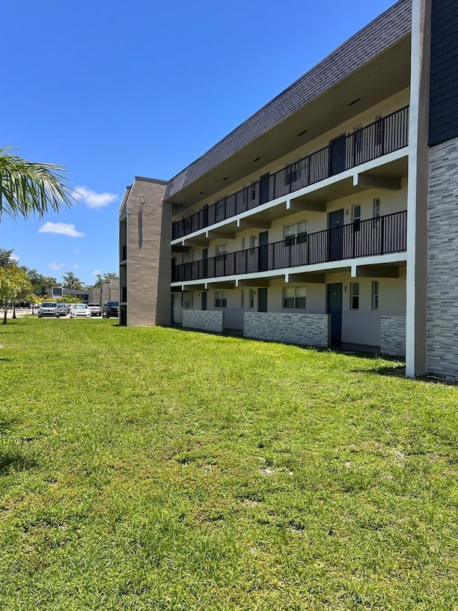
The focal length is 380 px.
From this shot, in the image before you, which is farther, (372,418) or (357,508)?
(372,418)

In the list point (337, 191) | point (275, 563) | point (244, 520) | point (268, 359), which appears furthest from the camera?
point (337, 191)

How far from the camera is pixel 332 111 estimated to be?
47.4 ft

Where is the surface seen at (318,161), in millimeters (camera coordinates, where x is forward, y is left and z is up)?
(15518, -3589, 5784)

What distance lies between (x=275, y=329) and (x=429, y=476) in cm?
1299

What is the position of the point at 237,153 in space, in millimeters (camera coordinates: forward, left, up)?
(19084, -422, 7527)

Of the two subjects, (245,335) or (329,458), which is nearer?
(329,458)

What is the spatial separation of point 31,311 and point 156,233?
53.3 meters

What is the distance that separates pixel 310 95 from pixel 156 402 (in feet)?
40.3

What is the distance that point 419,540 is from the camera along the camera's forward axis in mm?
2840

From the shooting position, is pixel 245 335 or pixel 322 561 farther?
pixel 245 335

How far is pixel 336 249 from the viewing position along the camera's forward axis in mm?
14388

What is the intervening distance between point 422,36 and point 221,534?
1126 cm

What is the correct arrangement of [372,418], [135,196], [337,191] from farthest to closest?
[135,196] → [337,191] → [372,418]

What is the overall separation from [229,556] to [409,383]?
6199mm

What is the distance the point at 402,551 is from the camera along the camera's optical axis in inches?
107

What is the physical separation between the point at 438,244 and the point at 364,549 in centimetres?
803

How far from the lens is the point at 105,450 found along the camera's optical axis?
14.9 ft

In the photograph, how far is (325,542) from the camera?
9.30 ft

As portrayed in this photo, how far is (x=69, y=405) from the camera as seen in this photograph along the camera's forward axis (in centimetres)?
641

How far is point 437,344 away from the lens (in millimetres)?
8980

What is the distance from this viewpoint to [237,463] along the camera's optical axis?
417cm

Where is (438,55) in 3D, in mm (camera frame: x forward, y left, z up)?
(9057, -4875, 5835)
